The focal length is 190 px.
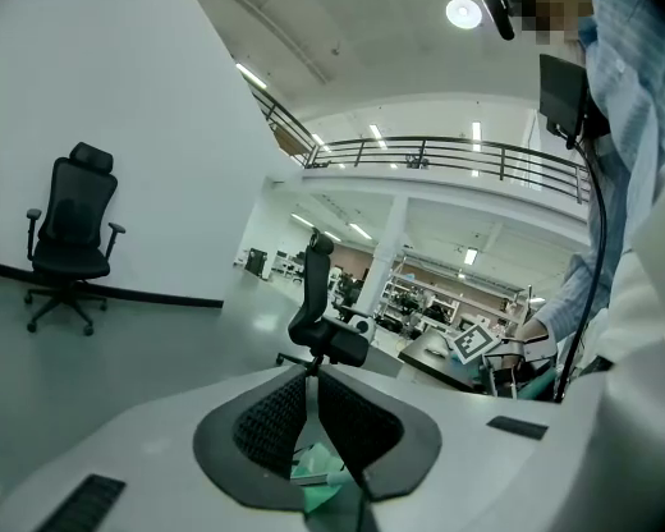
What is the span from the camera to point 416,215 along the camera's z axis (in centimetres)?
344.1

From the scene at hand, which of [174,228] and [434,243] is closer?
[174,228]

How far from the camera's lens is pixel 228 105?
4.495 feet

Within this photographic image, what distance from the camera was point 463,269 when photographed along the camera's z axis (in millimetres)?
3357

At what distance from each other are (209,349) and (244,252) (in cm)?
382.3

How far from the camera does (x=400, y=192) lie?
2.958 m

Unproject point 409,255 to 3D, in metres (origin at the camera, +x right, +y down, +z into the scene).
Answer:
(1.285, -0.183, 3.147)

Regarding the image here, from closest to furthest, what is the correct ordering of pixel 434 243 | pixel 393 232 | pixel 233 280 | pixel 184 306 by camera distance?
1. pixel 184 306
2. pixel 393 232
3. pixel 233 280
4. pixel 434 243

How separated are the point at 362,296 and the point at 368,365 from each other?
1068 mm

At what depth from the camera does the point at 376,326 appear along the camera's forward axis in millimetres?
2651

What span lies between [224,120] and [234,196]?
75.8 cm

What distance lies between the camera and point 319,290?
4.543 ft

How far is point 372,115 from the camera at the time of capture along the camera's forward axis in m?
5.129

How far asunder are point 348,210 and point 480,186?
10.397 ft

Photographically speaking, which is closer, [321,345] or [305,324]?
[321,345]

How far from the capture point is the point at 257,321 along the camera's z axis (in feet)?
7.034

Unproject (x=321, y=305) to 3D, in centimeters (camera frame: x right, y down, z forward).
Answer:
(-7.8, 29.2, 142.3)

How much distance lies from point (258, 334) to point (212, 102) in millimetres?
2335

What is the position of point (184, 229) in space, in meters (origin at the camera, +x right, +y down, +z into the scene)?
(-1.352, -0.353, 1.467)

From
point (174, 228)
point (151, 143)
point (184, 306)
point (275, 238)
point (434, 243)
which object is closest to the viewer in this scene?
point (151, 143)

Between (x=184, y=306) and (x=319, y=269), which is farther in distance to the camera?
(x=184, y=306)

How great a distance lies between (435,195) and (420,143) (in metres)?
1.374

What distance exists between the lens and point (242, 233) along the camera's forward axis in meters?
1.981
